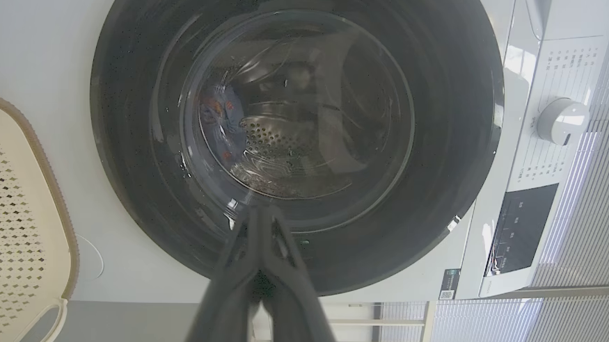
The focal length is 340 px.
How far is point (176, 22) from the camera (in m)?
0.364
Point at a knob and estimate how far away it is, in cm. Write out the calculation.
Position in the image: (562, 120)
Opposite edges: (554, 142), (571, 99)
Apparent size = sqrt((571 - 554)**2 + (142 - 99)**2) = 46 px
Actual size ~ 5.4 cm
Distance from the camera = focal length * actual size / apparent size = 340 * 5.4 / 46 = 39.9 cm
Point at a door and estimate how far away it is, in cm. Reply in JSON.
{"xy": [450, 120], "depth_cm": 38.4}
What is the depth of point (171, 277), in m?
0.567
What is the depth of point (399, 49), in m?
0.378
